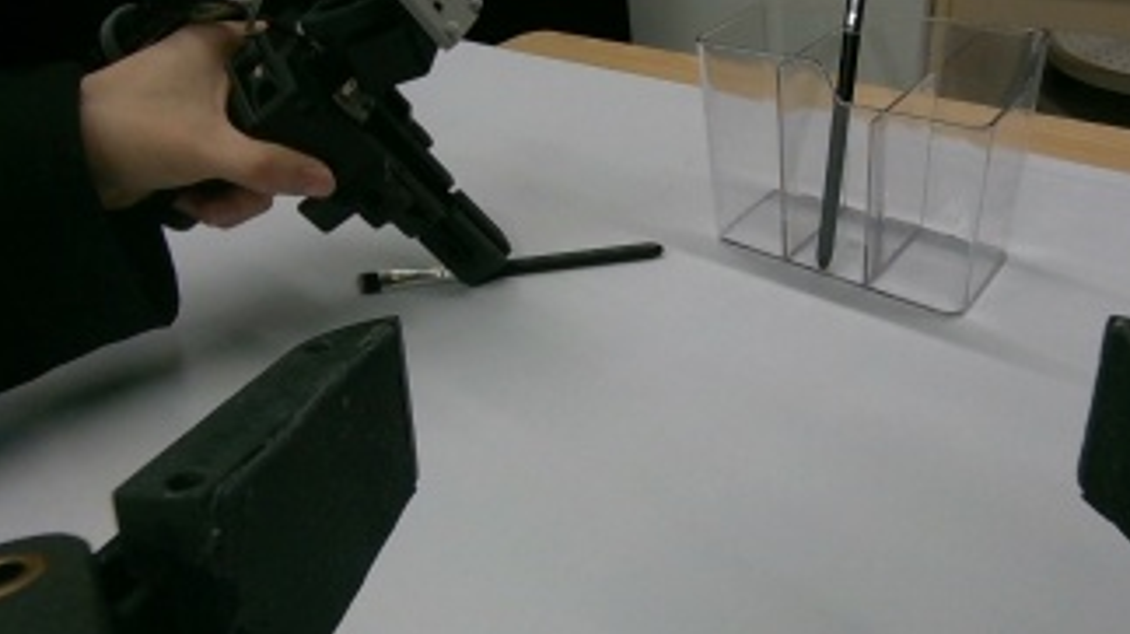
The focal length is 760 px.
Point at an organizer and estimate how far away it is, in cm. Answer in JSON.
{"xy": [942, 99], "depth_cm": 32.3}
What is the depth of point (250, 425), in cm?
6.7
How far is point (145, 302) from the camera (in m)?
0.311
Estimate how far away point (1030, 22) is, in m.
1.374
